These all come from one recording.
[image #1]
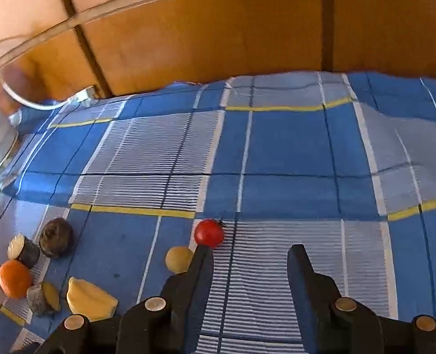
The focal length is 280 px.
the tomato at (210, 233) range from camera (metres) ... 0.23
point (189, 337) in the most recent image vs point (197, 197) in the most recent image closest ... point (189, 337) in the most recent image
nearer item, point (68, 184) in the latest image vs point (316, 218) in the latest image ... point (316, 218) in the latest image
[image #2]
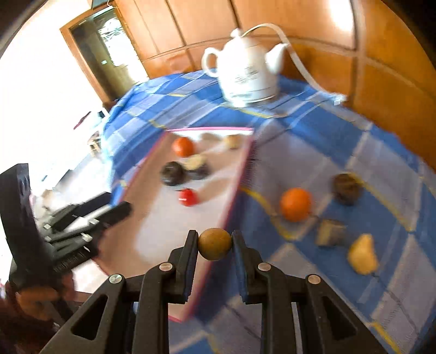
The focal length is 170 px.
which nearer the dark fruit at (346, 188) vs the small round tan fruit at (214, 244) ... small round tan fruit
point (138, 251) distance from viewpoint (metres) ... 0.22
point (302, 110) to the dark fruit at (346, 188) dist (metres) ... 0.22
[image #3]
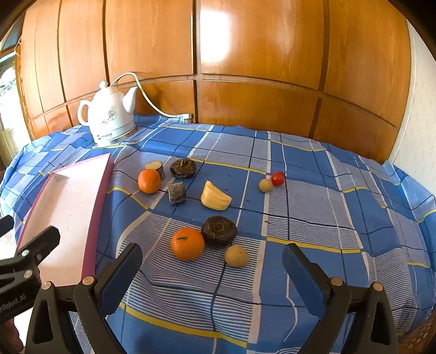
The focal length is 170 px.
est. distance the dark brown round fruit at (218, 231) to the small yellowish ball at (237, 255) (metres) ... 0.04
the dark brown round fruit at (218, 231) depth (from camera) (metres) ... 0.20
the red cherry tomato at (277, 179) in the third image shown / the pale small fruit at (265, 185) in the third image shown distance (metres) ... 0.03
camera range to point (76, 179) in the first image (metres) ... 0.33
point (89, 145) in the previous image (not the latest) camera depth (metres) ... 1.60
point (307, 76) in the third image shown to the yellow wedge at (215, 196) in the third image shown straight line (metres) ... 0.45
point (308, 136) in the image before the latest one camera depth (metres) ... 0.26
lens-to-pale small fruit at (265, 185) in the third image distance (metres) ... 0.29
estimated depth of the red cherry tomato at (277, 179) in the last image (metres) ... 0.30
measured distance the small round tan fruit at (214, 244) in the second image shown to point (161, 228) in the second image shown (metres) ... 0.15
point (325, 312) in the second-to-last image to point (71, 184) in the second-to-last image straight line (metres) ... 2.48
